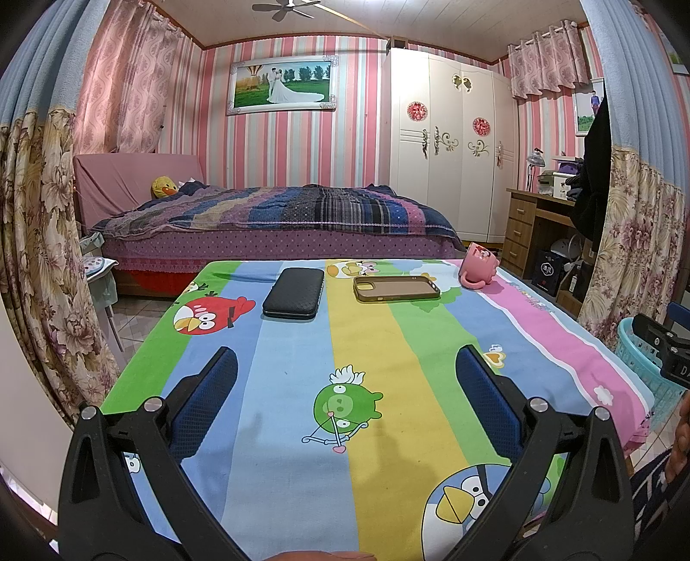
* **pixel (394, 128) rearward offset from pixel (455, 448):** 2.13 meters
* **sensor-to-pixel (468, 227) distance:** 2.68 meters
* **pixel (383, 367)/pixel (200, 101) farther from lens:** Pixel (200, 101)
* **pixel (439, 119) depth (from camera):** 2.28 meters
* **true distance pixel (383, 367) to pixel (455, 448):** 0.13 meters
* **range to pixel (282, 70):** 2.47 meters
